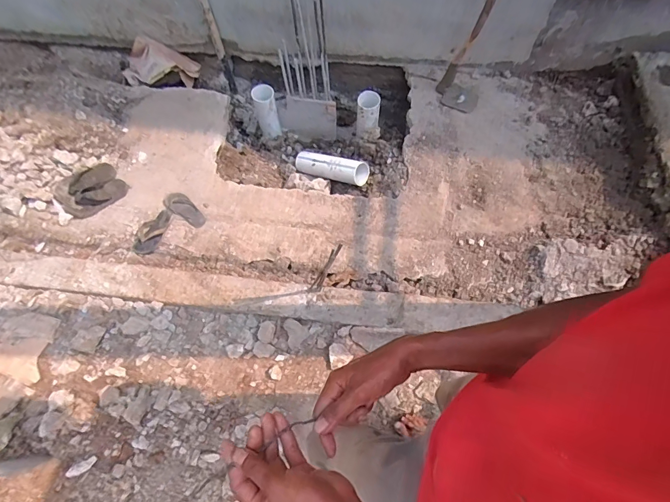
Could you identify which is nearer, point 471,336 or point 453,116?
point 471,336

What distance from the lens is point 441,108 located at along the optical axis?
1.90m

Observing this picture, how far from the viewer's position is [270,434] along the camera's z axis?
45.3 centimetres

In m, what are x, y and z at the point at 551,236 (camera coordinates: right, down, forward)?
(0.922, -0.061, 1.650)

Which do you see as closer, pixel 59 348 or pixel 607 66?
pixel 59 348

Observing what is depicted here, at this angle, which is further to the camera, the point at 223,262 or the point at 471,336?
the point at 223,262

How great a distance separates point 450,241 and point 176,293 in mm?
1128

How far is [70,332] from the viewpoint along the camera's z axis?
1.46 m

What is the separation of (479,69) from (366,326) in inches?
56.23

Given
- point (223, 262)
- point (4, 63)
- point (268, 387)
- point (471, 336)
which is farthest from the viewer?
point (4, 63)

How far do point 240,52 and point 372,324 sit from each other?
1549mm

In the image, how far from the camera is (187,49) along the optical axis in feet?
6.73

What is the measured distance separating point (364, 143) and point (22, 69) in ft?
6.46

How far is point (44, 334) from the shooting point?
144.4 centimetres

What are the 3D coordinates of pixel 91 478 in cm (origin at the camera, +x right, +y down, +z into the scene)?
(-75.2, 70.4, 119.9)

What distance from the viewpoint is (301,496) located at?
38.1cm

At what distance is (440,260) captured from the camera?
160.7 centimetres

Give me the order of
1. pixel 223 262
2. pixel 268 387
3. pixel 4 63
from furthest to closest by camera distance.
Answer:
pixel 4 63, pixel 223 262, pixel 268 387

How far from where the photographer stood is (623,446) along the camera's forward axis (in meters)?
0.20

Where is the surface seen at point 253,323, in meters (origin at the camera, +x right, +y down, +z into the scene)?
(-0.308, 0.274, 1.460)

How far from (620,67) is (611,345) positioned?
232.0 centimetres

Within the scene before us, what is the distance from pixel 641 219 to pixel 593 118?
581 mm

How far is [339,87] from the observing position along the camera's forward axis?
213.3cm
